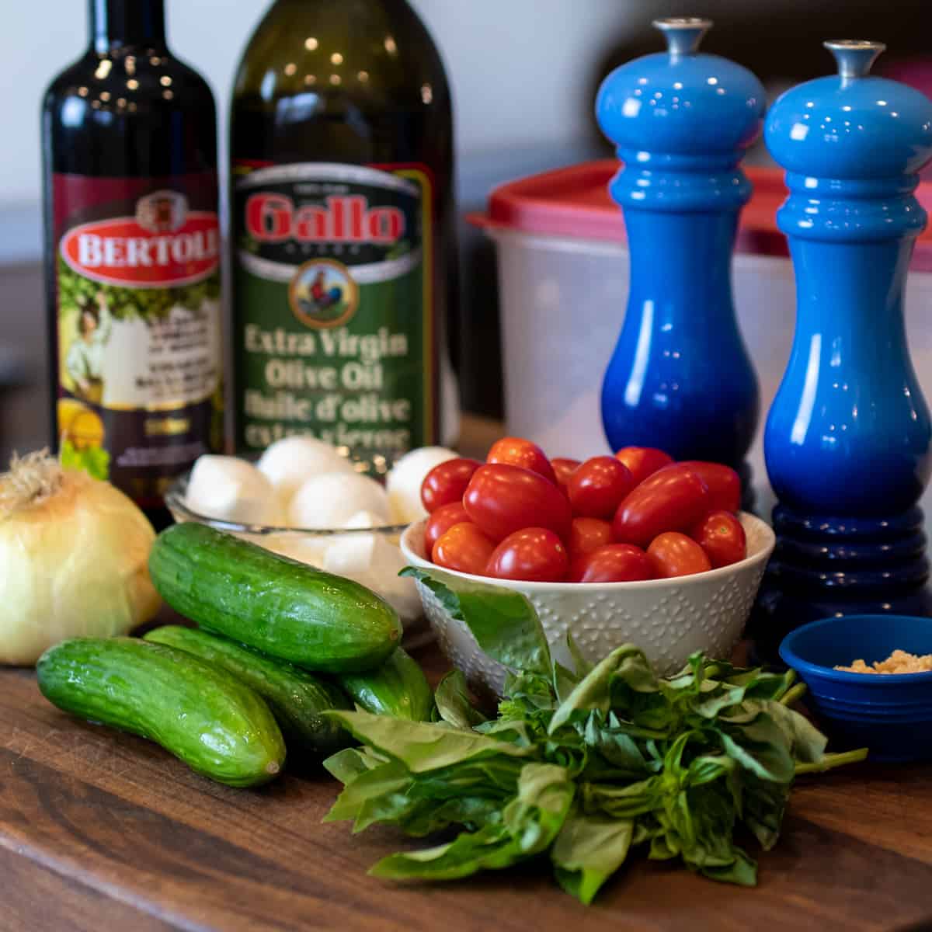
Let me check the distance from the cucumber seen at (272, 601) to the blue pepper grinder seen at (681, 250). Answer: 20.7 centimeters
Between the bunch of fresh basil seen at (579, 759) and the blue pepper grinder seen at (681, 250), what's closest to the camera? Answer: The bunch of fresh basil
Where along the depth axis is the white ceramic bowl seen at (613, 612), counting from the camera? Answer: 73.4 centimeters
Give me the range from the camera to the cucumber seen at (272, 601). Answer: 76.2 centimeters
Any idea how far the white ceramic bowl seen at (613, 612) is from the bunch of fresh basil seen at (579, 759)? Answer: 6.8 centimeters
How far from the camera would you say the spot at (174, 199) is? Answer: 92.6 centimeters
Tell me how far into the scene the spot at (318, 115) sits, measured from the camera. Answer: 94.6 centimeters
